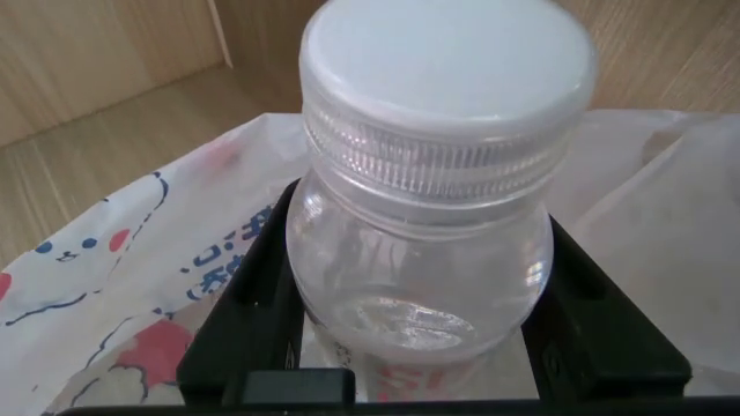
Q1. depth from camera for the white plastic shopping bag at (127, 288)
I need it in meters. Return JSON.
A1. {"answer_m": 0.203}

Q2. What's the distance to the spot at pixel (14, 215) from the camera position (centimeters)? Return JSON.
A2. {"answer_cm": 27.5}

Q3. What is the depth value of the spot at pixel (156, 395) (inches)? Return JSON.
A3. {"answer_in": 8.0}

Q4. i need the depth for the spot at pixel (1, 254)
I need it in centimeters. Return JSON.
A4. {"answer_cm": 25.5}

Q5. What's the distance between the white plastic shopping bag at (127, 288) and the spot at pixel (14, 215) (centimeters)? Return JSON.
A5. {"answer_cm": 15.3}

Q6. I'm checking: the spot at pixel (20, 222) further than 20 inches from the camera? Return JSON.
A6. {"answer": false}

